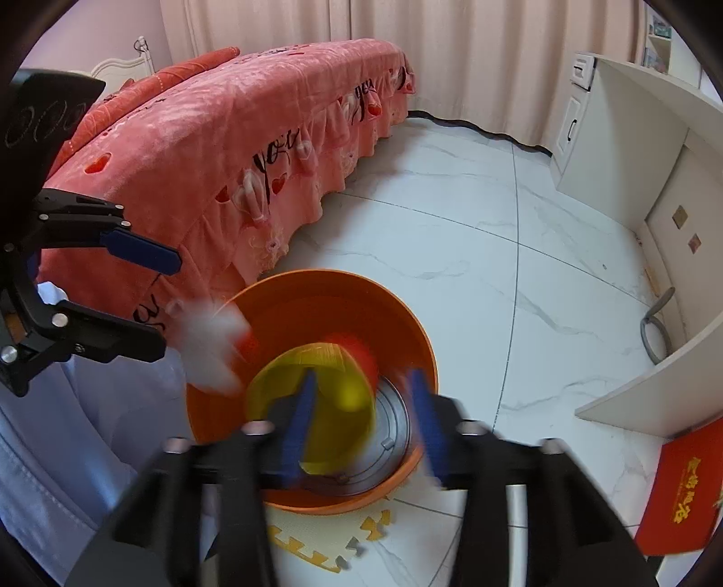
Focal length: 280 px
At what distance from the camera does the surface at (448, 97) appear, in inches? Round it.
about 46 in
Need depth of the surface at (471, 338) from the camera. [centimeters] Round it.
about 61 cm
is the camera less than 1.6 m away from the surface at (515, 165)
yes
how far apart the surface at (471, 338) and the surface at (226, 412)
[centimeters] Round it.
about 54 cm
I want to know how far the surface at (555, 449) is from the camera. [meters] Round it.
about 0.06 m
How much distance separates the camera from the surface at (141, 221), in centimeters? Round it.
about 28 cm
